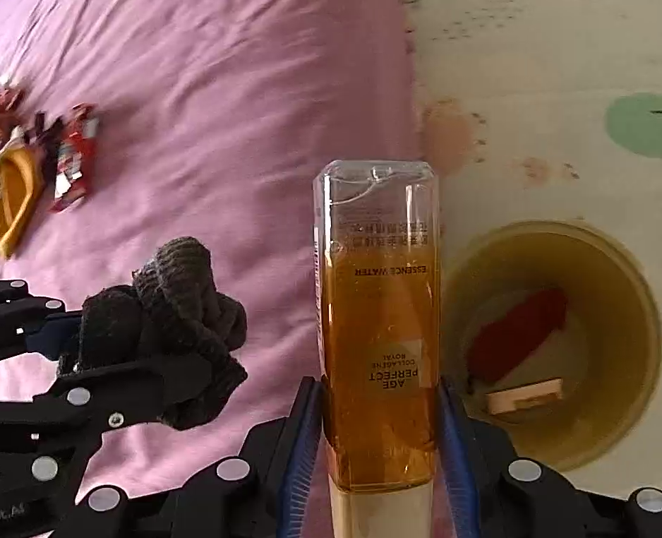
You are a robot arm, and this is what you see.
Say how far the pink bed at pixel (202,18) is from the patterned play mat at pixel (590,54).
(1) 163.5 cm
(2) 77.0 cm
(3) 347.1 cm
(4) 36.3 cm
2
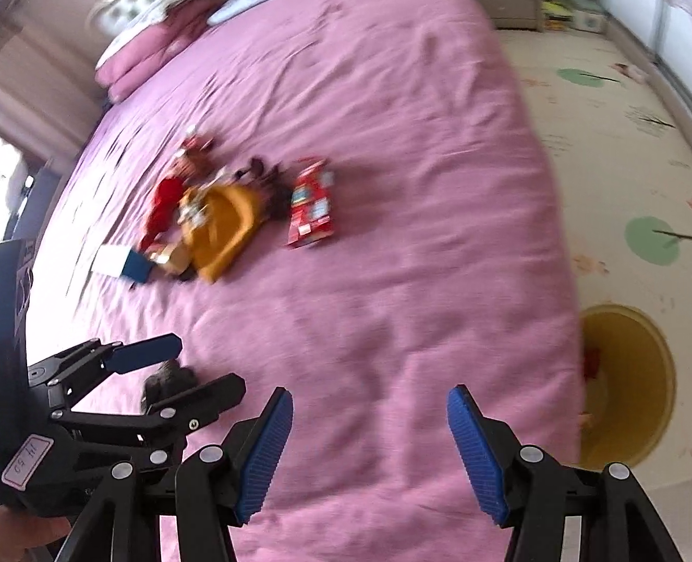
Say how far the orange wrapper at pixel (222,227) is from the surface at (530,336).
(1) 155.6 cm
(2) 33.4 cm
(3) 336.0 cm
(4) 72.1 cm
2
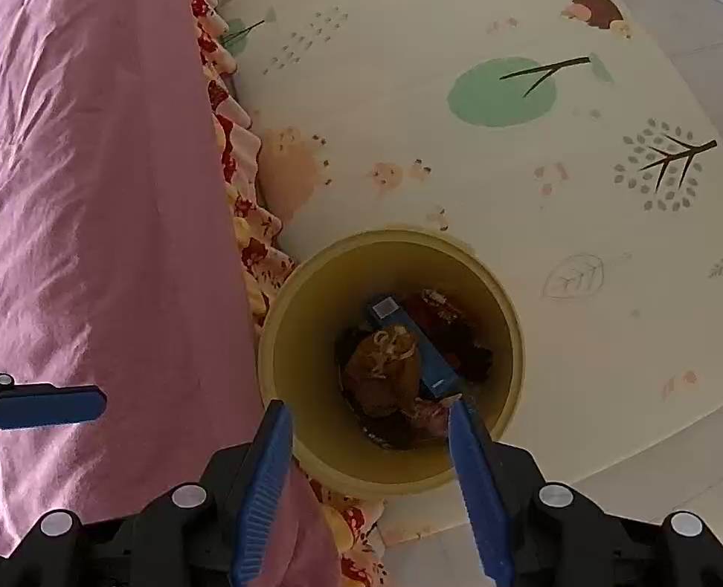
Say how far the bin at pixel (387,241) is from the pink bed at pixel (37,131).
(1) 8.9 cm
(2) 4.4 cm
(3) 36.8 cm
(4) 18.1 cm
3
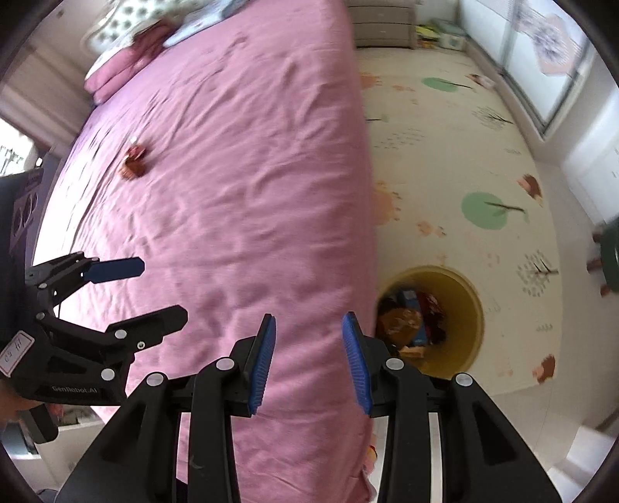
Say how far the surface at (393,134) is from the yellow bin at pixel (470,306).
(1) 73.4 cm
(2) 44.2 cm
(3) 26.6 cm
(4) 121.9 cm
1
